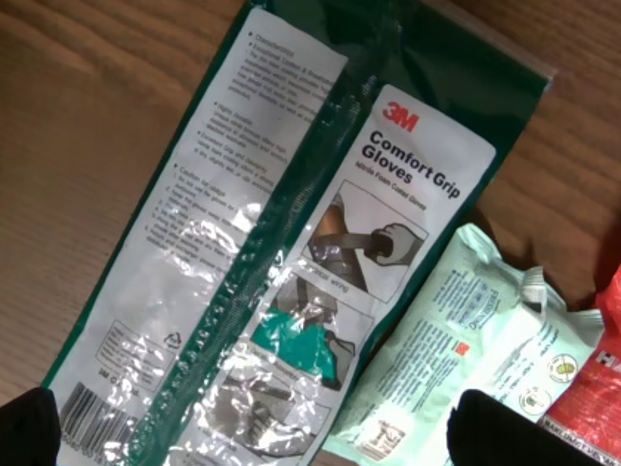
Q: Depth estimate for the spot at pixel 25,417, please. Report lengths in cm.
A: Estimated at 7.6 cm.
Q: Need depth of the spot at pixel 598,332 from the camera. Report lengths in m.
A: Close to 0.230 m.
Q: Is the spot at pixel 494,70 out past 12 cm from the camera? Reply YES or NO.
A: YES
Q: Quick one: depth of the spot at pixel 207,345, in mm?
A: Close to 222 mm.
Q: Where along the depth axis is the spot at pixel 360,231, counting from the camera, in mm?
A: About 219 mm from the camera.
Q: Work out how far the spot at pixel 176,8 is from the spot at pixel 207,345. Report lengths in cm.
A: Roughly 15.9 cm in a straight line.
